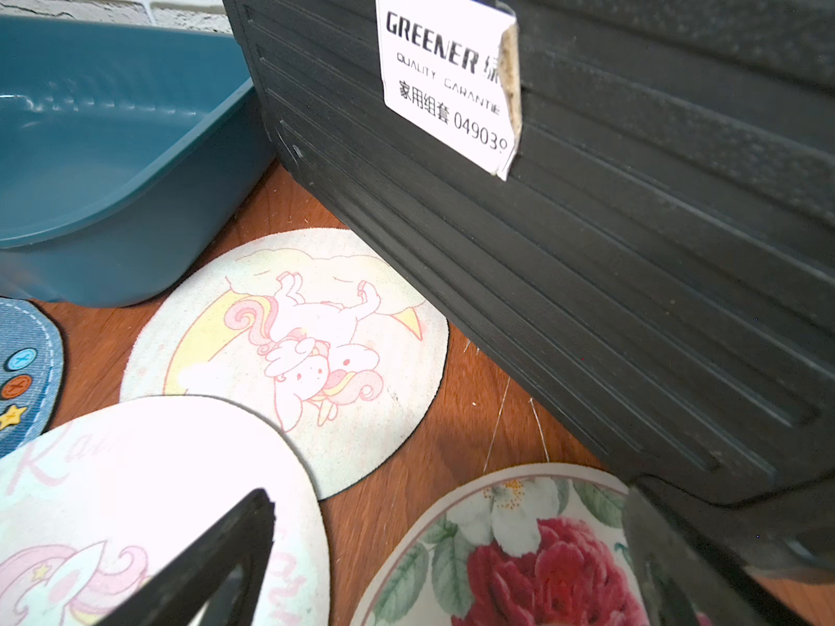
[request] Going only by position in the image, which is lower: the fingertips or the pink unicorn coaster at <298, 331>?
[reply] The fingertips
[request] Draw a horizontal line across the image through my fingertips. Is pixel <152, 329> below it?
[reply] No
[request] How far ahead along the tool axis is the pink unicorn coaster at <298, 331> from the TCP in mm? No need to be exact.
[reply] ~116 mm
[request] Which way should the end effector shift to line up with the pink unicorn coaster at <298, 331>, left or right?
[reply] Left
